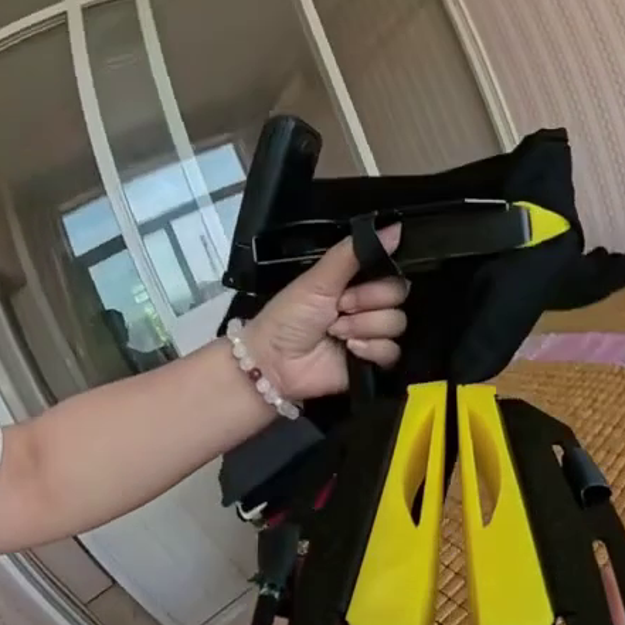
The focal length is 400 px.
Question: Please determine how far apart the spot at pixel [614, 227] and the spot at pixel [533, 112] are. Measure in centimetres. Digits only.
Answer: 74.1

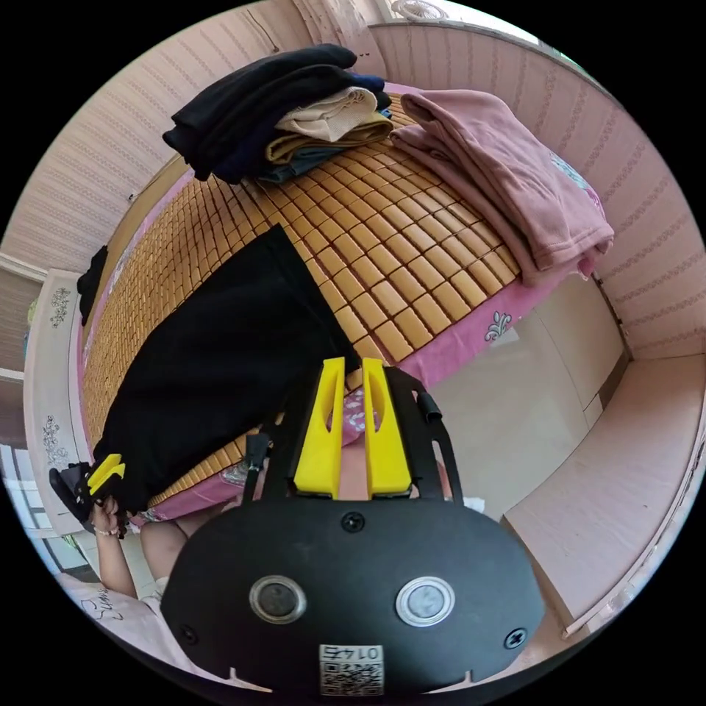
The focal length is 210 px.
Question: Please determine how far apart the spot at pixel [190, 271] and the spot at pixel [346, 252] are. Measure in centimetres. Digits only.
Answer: 30.1

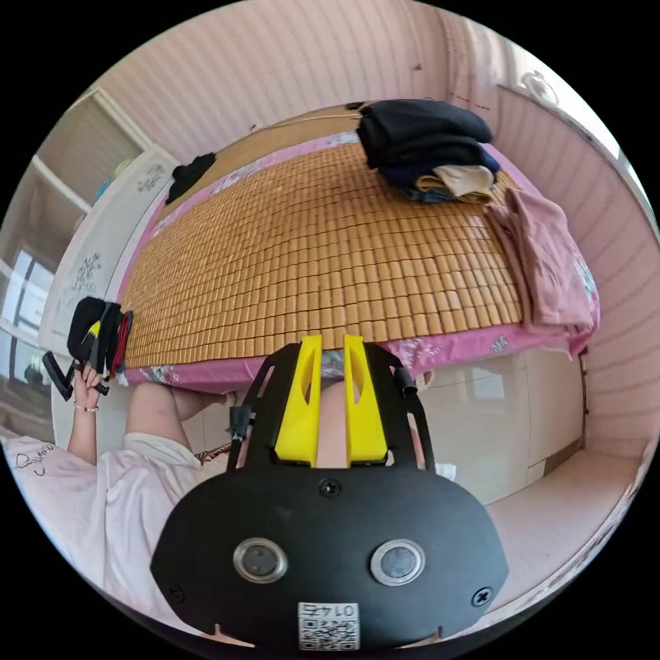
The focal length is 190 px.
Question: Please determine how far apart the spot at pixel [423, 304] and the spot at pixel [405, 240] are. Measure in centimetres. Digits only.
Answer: 15.6

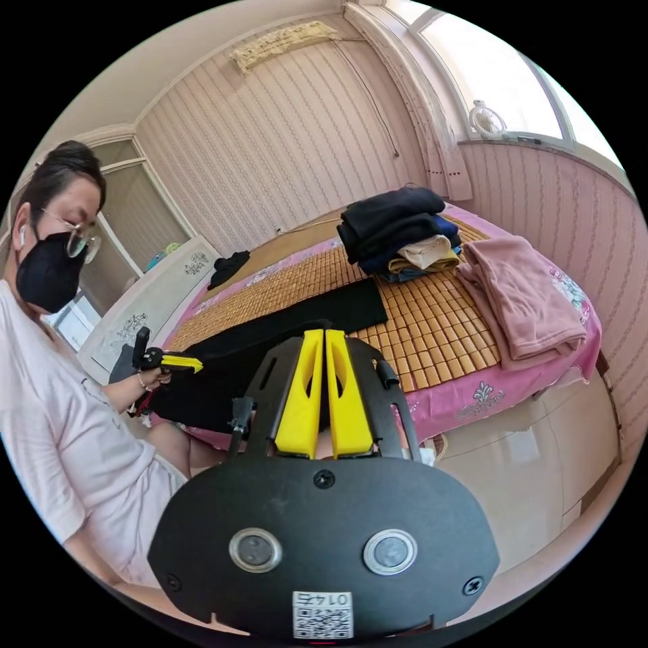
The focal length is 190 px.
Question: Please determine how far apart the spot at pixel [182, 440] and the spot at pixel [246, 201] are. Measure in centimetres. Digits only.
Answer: 208.9

